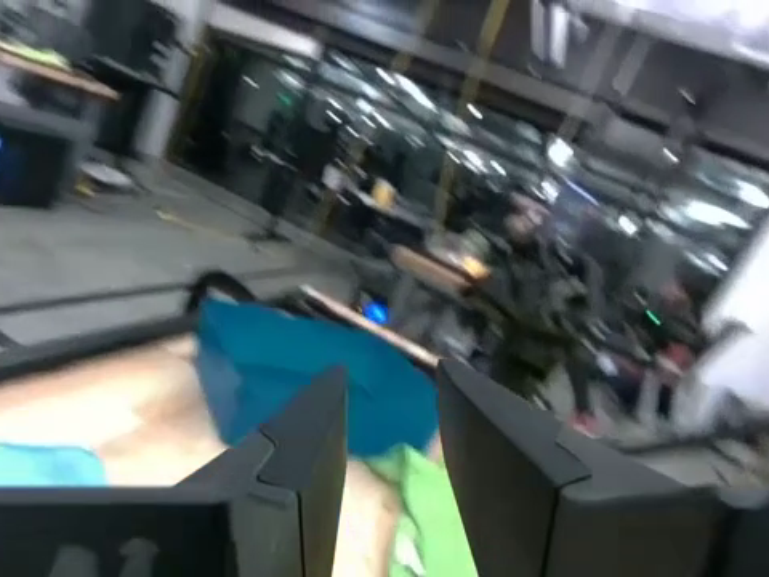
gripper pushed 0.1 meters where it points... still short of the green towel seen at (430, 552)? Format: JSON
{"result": true}

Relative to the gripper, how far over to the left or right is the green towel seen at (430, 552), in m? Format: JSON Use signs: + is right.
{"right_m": 0.061}

